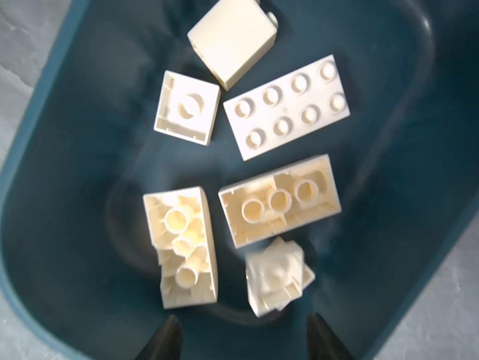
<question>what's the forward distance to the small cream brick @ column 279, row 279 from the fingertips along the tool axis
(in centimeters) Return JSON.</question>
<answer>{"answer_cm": 3.8}</answer>
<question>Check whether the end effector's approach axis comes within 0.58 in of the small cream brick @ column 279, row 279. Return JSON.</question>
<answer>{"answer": false}</answer>
